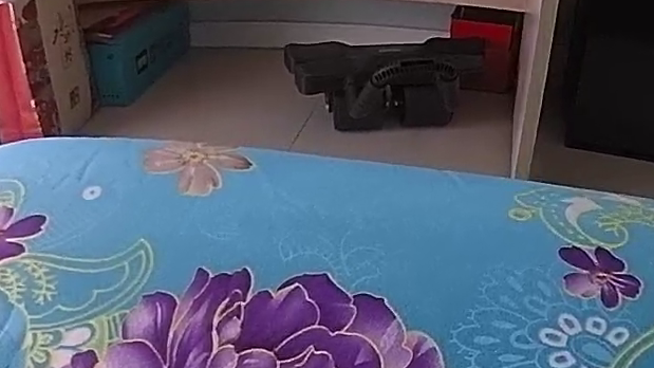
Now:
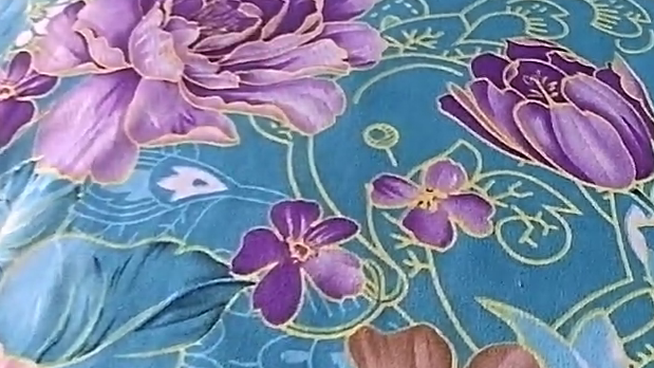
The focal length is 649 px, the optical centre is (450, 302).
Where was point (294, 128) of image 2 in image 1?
out of view
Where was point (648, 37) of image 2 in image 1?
out of view
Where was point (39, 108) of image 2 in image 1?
out of view
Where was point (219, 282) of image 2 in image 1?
out of view
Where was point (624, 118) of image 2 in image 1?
out of view
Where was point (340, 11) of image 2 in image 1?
out of view
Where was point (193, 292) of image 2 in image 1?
out of view
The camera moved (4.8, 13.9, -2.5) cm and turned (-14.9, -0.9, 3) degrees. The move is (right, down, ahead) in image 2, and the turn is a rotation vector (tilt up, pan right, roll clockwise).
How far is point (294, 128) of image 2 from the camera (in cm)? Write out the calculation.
Same point in image 1: out of view, so can't triangulate
Depth by eye: about 25.1 cm
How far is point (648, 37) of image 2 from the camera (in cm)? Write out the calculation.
Same point in image 1: out of view, so can't triangulate
Depth by eye: about 29.7 cm
